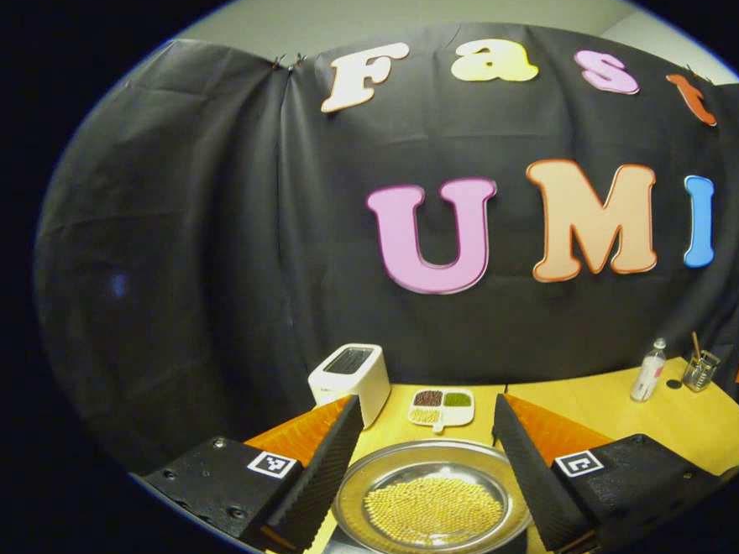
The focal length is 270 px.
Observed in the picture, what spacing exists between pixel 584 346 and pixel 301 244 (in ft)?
2.68

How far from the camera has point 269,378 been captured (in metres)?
0.74

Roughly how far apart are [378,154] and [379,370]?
0.59 meters

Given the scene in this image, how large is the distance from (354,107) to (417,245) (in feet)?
1.54

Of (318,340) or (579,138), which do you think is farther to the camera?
(318,340)

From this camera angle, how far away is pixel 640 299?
40.8 centimetres

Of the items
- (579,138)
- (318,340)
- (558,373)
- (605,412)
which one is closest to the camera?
(605,412)

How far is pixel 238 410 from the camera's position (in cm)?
59.5

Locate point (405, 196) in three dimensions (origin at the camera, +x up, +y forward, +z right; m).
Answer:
(0.209, 0.588, 0.076)

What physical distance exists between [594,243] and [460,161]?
0.37m

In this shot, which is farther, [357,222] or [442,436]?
[357,222]

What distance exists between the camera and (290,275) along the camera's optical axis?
749 millimetres

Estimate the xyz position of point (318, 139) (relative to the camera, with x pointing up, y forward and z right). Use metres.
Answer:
(0.429, 0.656, -0.164)

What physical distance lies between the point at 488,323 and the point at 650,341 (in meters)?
0.50

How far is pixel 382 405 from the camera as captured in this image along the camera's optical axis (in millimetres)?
594

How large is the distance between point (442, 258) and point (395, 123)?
0.40m

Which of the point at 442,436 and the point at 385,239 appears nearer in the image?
the point at 442,436

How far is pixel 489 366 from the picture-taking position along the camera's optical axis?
1.951 ft

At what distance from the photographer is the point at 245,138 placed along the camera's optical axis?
2.045 feet

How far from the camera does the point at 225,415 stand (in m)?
0.55

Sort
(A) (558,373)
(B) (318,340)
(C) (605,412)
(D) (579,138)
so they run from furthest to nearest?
1. (B) (318,340)
2. (A) (558,373)
3. (D) (579,138)
4. (C) (605,412)

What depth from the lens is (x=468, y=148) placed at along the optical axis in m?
0.51

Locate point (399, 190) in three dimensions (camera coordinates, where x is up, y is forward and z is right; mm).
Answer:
(229, 590, 62)
